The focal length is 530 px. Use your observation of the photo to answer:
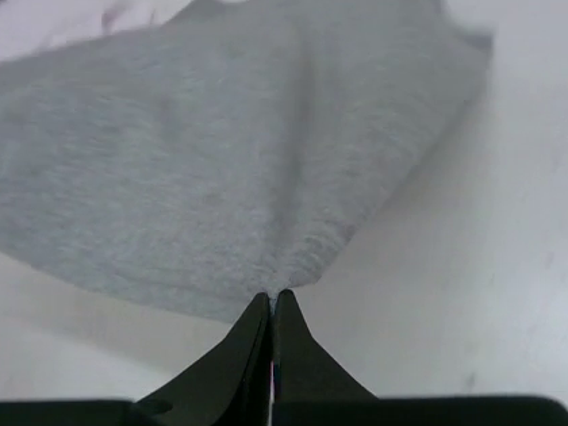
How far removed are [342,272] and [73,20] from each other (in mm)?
484

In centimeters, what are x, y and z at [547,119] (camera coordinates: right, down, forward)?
(21.7, -7.7, 43.5)

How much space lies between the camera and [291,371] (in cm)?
9.0

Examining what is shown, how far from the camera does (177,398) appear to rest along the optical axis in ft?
0.259

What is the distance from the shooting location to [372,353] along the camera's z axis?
42.2 centimetres

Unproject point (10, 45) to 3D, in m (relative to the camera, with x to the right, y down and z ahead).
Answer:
(-0.353, -0.216, 0.694)

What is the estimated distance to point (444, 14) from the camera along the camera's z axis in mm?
507

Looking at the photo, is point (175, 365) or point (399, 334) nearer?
point (399, 334)

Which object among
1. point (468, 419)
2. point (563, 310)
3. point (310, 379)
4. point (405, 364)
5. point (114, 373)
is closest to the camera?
point (468, 419)

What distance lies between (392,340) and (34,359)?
0.383m

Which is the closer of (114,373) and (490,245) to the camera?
(490,245)

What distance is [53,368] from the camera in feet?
1.791

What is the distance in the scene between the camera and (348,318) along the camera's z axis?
0.440 m

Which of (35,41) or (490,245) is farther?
(35,41)

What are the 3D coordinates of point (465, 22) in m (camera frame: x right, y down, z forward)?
(0.170, -0.178, 0.500)

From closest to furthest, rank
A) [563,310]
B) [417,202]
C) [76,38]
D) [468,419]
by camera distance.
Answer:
1. [468,419]
2. [563,310]
3. [417,202]
4. [76,38]

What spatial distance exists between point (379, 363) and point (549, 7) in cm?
34.6

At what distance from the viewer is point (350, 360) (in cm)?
42.7

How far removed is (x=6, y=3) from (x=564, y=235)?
0.727 metres

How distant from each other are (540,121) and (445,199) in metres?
0.100

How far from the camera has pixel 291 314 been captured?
0.411ft

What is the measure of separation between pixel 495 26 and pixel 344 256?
0.828 feet

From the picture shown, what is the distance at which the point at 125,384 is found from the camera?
0.503 meters
